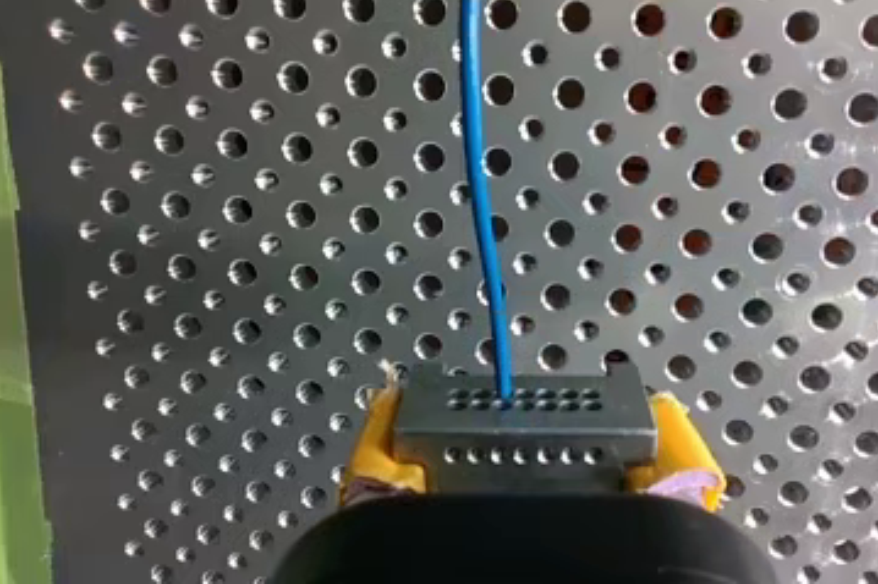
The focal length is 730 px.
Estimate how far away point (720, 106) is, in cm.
20.9
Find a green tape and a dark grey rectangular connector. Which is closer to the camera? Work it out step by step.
Green tape: at (20, 519), depth ≈ 27.6 cm
Dark grey rectangular connector: at (558, 438), depth ≈ 11.6 cm
Depths: 11.6 < 27.6
Answer: dark grey rectangular connector
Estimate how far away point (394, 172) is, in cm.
22.0
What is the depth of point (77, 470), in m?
0.27
